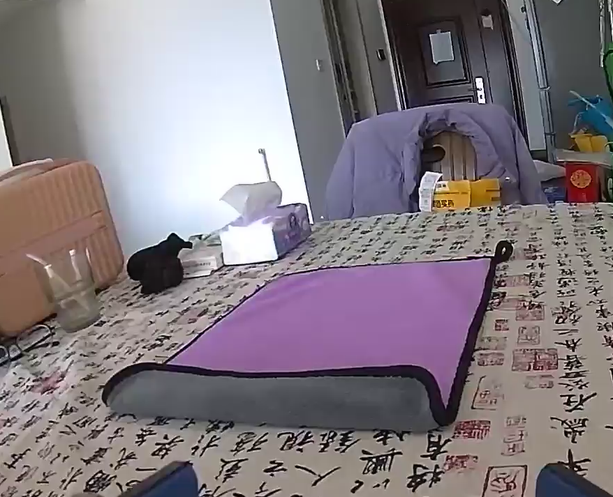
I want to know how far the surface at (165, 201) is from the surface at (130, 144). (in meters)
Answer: 0.54
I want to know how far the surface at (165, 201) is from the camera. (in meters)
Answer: 3.79
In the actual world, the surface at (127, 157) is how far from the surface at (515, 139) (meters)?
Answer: 3.25
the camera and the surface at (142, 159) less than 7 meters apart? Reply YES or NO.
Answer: YES
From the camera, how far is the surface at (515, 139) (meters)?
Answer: 1.23
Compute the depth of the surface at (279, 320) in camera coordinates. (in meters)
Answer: 0.55
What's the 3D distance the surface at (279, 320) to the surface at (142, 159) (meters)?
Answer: 3.53
